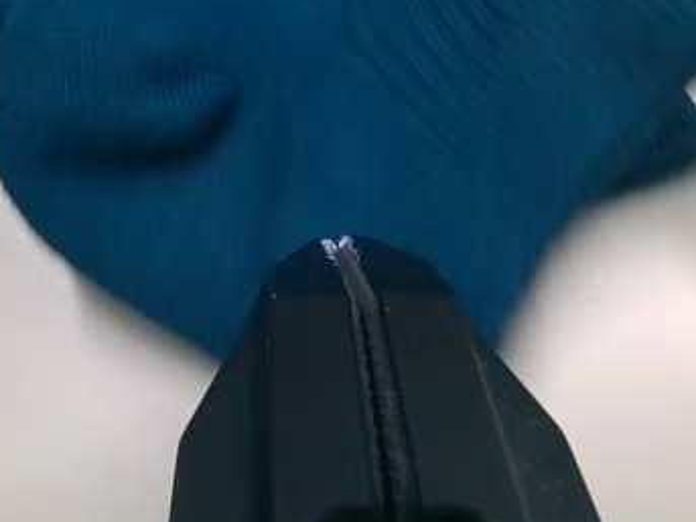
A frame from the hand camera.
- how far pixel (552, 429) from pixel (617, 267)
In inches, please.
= 1.7
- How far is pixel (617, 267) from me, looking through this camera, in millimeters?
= 107
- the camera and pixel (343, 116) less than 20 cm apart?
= yep
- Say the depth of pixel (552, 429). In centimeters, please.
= 6.9
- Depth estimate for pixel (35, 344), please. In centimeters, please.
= 10.6
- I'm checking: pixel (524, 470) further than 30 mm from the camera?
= yep
